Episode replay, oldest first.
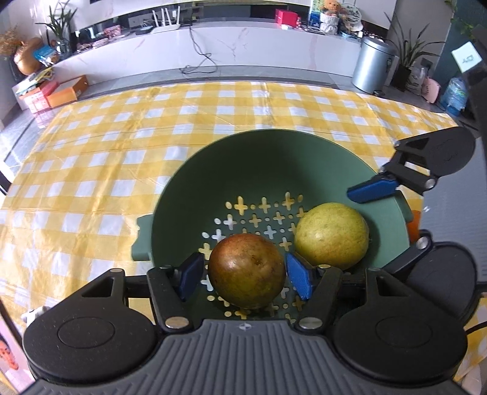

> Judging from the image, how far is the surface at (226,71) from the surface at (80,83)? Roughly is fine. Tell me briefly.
Around 44 in.
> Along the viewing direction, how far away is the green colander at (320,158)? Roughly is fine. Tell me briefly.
Looks like 8 in.
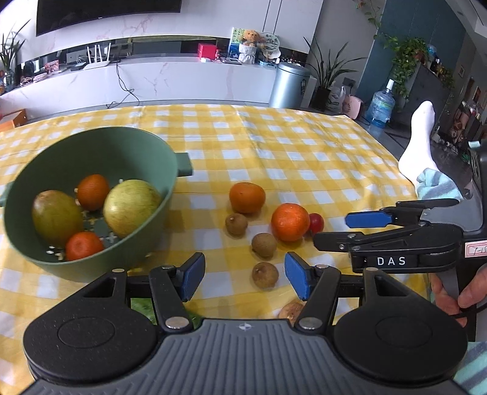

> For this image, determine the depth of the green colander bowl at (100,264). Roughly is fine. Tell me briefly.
Somewhere near 5 in.
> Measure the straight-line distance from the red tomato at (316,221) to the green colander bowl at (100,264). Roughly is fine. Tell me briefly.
Around 9 in.
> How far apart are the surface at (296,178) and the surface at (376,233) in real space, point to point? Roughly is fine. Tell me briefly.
Looks like 9 in.
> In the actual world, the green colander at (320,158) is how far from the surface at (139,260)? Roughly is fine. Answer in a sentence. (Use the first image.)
I get 7 in.
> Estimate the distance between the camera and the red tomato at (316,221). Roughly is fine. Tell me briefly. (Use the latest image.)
11 in.
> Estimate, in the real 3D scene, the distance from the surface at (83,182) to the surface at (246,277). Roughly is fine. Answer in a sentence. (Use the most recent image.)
I'd say 9 in.
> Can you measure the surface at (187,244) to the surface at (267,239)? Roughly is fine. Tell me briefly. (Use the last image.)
About 3 in.
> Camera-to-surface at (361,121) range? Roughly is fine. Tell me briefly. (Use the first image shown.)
Around 14 in.
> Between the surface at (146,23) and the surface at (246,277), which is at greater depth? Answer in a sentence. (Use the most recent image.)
My answer is the surface at (146,23).
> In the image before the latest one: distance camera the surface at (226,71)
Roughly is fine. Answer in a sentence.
That's 52 in.
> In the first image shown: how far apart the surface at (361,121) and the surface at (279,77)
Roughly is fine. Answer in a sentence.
My estimate is 45 in.
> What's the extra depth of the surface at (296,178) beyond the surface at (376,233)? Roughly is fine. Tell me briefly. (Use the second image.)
8 in farther.
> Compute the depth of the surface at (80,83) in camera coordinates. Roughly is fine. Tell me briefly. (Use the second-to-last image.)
Roughly 47 in from the viewpoint.
